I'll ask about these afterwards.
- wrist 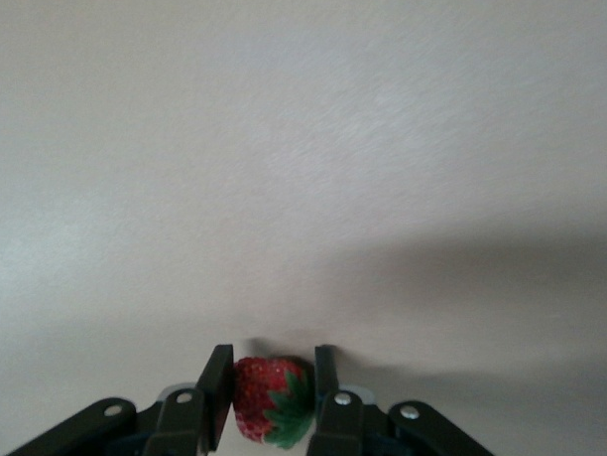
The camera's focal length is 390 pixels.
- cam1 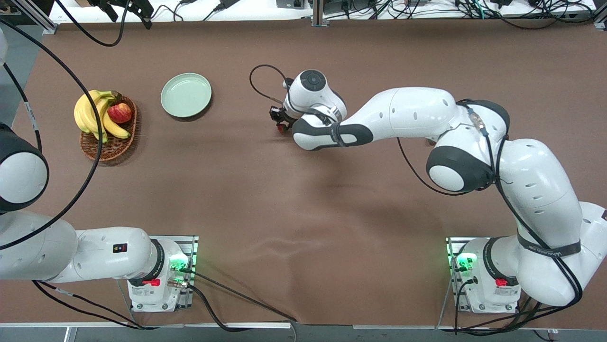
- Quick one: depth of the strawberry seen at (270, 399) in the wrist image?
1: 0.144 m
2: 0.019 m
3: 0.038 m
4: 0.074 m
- 1
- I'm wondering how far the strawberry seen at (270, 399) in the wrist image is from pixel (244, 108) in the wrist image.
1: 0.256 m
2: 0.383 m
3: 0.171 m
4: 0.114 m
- 4
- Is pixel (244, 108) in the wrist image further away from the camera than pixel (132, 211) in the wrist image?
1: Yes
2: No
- 2
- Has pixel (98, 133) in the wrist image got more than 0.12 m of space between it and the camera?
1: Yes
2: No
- 1
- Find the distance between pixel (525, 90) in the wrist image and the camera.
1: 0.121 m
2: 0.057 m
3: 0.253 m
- 1
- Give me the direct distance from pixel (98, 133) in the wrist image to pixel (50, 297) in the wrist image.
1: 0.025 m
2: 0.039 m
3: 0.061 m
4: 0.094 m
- 4
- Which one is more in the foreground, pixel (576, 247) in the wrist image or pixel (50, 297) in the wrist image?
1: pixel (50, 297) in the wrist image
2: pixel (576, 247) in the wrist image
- 2
